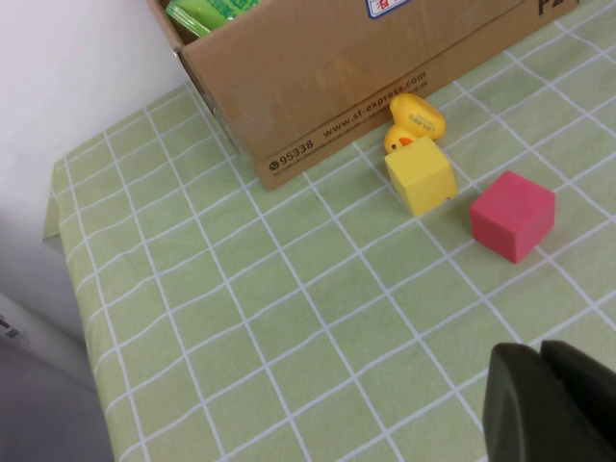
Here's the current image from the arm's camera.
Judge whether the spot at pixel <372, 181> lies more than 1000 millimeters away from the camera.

Nope.

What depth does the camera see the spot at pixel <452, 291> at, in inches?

About 15.7 inches from the camera.

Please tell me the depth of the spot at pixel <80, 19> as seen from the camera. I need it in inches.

Roughly 21.6 inches from the viewpoint.

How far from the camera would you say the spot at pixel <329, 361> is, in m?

It's about 0.397 meters away.

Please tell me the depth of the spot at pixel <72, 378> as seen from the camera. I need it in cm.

It's 78.2 centimeters away.

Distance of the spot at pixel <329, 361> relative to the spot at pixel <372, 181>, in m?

I'd say 0.155 meters.

